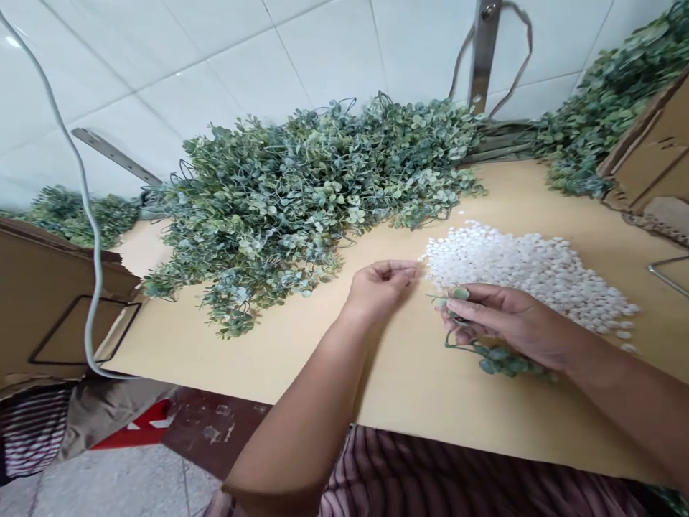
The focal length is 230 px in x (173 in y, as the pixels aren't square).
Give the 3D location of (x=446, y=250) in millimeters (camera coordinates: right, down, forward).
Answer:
(149, -15, 318)

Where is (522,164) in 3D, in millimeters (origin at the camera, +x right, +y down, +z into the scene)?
(328, -229, 398)

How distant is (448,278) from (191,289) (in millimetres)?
514

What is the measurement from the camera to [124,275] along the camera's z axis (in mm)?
538

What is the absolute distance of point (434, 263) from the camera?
310mm

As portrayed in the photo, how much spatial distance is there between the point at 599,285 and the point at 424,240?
20.6cm

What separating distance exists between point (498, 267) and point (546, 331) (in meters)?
0.14

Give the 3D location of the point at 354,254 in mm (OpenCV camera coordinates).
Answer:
(18, -9, 382)

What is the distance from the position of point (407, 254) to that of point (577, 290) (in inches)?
7.77

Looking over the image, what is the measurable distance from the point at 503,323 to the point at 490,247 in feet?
0.54

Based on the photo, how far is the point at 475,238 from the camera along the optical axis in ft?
1.03

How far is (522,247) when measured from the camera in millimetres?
277

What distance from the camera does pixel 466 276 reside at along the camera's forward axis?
27.8 cm

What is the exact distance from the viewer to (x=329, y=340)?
223 millimetres

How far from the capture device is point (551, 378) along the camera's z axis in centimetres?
18.0

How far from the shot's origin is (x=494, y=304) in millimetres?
191

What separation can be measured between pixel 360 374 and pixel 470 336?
0.397 ft

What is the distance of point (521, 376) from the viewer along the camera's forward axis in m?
0.20
